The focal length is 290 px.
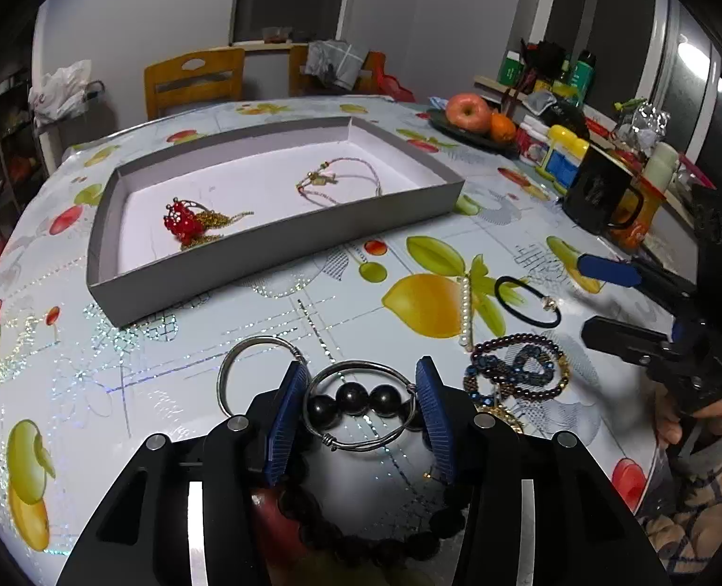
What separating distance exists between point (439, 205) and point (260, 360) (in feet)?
0.635

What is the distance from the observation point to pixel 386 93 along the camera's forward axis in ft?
3.509

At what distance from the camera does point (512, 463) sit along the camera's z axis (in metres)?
0.057

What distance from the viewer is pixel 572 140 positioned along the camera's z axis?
14.16 inches

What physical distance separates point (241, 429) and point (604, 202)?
46.3 cm

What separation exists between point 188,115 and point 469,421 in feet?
2.085

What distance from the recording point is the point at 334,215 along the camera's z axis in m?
0.178

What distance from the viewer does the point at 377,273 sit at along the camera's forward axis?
19.2 centimetres

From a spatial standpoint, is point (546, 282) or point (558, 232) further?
point (558, 232)

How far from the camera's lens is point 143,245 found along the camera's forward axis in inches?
6.90

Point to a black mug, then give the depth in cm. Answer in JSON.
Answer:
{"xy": [596, 197], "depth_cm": 28.9}

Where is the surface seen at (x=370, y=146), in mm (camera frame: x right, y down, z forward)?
(11, -179, 323)

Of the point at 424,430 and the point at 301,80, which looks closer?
the point at 424,430

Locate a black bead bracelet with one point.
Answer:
(358, 401)

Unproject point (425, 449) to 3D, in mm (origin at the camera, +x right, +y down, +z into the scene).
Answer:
(30, 73, 118)

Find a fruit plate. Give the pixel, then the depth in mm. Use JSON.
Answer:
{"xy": [476, 139], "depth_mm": 440}

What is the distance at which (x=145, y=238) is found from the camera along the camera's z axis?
18.0 cm

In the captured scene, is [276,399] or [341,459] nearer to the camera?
[276,399]

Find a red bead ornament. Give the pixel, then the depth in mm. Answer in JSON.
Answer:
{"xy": [181, 220], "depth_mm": 173}

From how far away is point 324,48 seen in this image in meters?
0.867

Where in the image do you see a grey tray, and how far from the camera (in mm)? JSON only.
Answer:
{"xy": [275, 240], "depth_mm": 163}

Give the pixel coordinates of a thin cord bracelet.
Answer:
(339, 183)

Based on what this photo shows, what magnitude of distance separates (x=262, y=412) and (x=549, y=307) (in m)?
0.214
